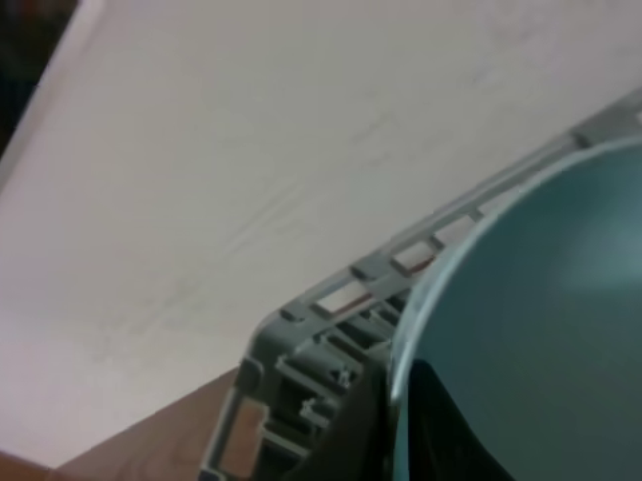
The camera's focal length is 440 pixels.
For this image, determine the depth of the grey rack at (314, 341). Give it in cm.
41.1
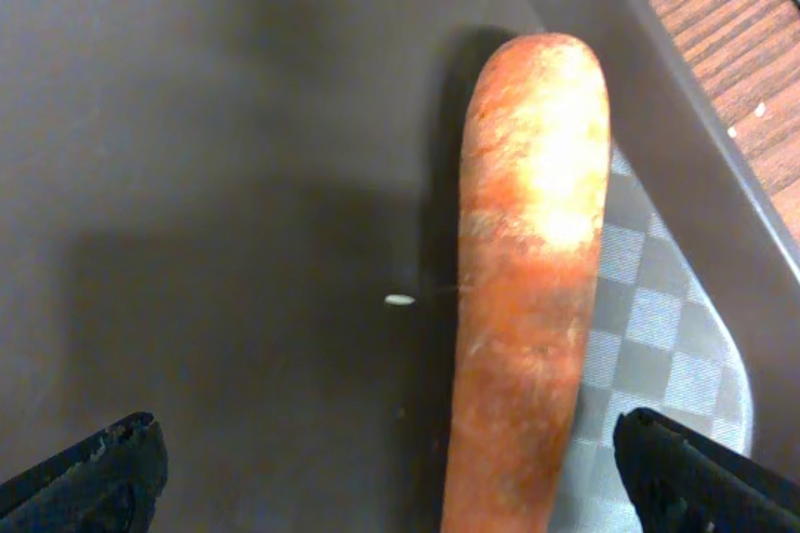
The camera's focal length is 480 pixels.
For this image, determine the depth of the carrot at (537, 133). Give it in cm.
8.4
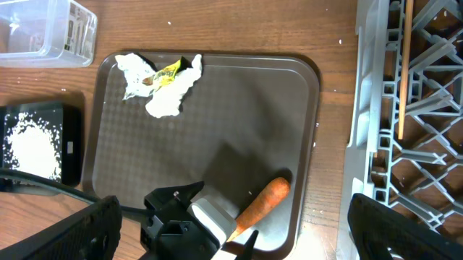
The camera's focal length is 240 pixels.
For this image, determine the depth of the carrot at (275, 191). Give it in cm.
31.7
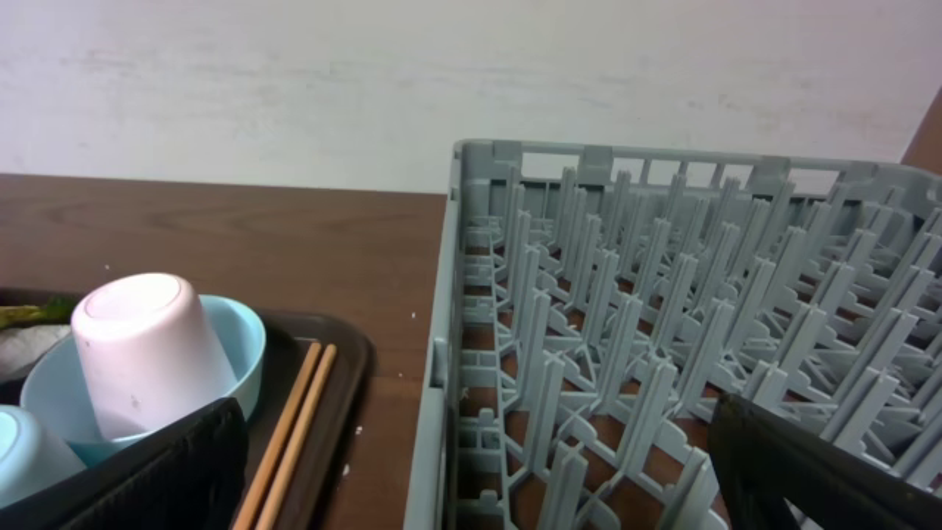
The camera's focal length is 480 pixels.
For this image, determine the depth of the black tray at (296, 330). Give it in cm.
36.6
